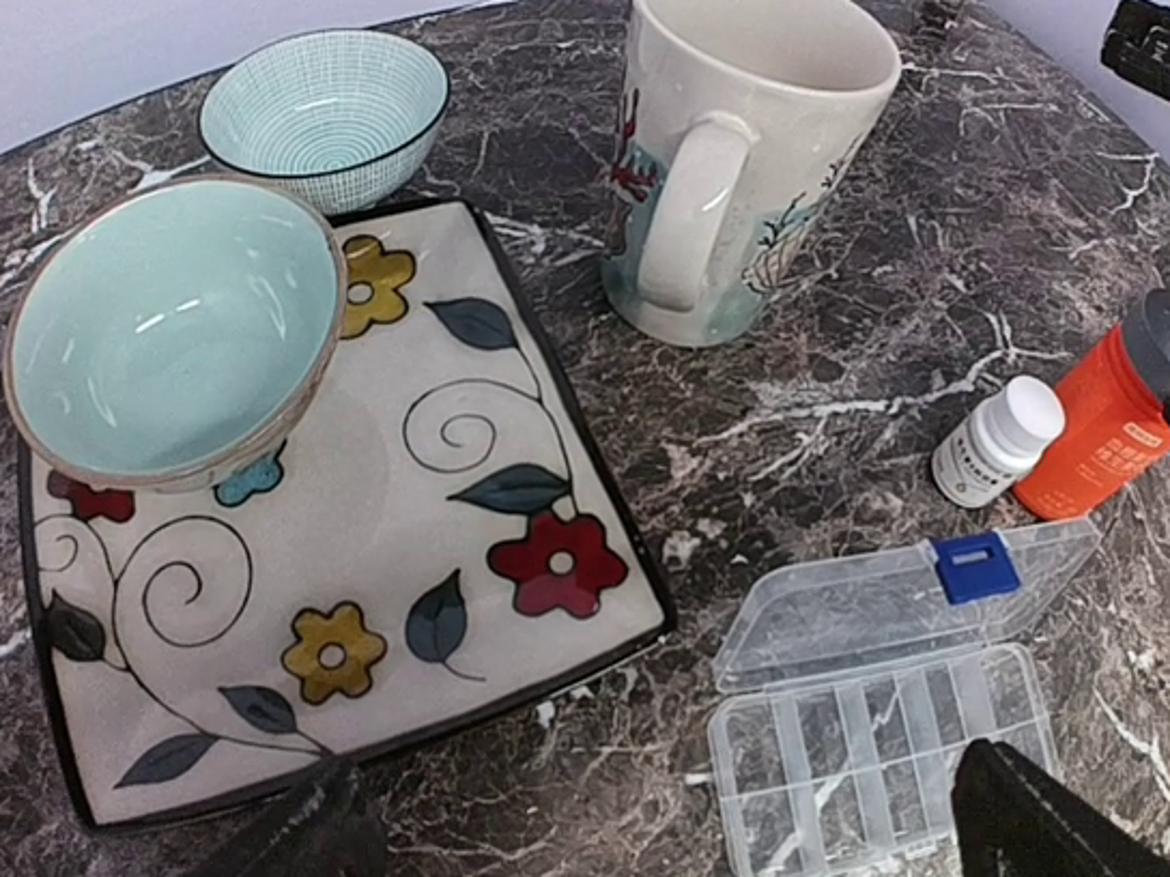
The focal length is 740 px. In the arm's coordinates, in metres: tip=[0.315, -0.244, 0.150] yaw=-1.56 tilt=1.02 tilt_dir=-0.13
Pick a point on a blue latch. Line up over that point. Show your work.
Blue latch: pixel (977, 568)
Where the gripper would land: (572, 822)
Offset right in the image ≈ 0.102 m
Offset up in the image ≈ 0.061 m
Image right, in the arm's axes = (cos(yaw), sin(yaw)) = (cos(-1.56), sin(-1.56)) = (0.011, -1.000)
Image up, in the arm's axes = (-sin(yaw), cos(yaw)) = (1.000, 0.011)
Move = offset right × image right + offset up × image up = 0.102 × (0.011, -1.000) + 0.061 × (1.000, 0.011) = (0.062, -0.101) m
Target = tip + move = (0.315, -0.244) + (0.062, -0.101) = (0.377, -0.345) m
Length of the move = √(0.062² + (-0.101)²) = 0.119 m
Lined up already (within 0.02 m)? 0.119 ≥ 0.02, so no
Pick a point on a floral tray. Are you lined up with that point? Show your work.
Floral tray: pixel (431, 562)
Where the gripper would land: (572, 822)
Offset right in the image ≈ -0.051 m
Offset up in the image ≈ 0.082 m
Image right, in the arm's axes = (cos(yaw), sin(yaw)) = (cos(-1.56), sin(-1.56)) = (0.011, -1.000)
Image up, in the arm's axes = (-sin(yaw), cos(yaw)) = (1.000, 0.011)
Move = offset right × image right + offset up × image up = -0.051 × (0.011, -1.000) + 0.082 × (1.000, 0.011) = (0.081, 0.052) m
Target = tip + move = (0.315, -0.244) + (0.081, 0.052) = (0.396, -0.192) m
Length of the move = √(0.081² + 0.052²) = 0.096 m
Lined up (within 0.02 m)? 0.096 ≥ 0.02, so no
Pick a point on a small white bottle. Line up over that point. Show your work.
Small white bottle: pixel (1009, 428)
Where the gripper would land: (572, 822)
Offset right in the image ≈ 0.151 m
Offset up in the image ≈ 0.128 m
Image right, in the arm's axes = (cos(yaw), sin(yaw)) = (cos(-1.56), sin(-1.56)) = (0.011, -1.000)
Image up, in the arm's axes = (-sin(yaw), cos(yaw)) = (1.000, 0.011)
Move = offset right × image right + offset up × image up = 0.151 × (0.011, -1.000) + 0.128 × (1.000, 0.011) = (0.130, -0.150) m
Target = tip + move = (0.315, -0.244) + (0.130, -0.150) = (0.445, -0.394) m
Length of the move = √(0.130² + (-0.150)²) = 0.198 m
Lined up already (within 0.02 m)? 0.198 ≥ 0.02, so no
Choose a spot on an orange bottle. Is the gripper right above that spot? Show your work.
Orange bottle: pixel (1115, 390)
Where the gripper would land: (572, 822)
Offset right in the image ≈ 0.187 m
Offset up in the image ≈ 0.133 m
Image right, in the arm's axes = (cos(yaw), sin(yaw)) = (cos(-1.56), sin(-1.56)) = (0.011, -1.000)
Image up, in the arm's axes = (-sin(yaw), cos(yaw)) = (1.000, 0.011)
Move = offset right × image right + offset up × image up = 0.187 × (0.011, -1.000) + 0.133 × (1.000, 0.011) = (0.135, -0.186) m
Target = tip + move = (0.315, -0.244) + (0.135, -0.186) = (0.450, -0.430) m
Length of the move = √(0.135² + (-0.186)²) = 0.230 m
Lined up (within 0.02 m)? 0.230 ≥ 0.02, so no
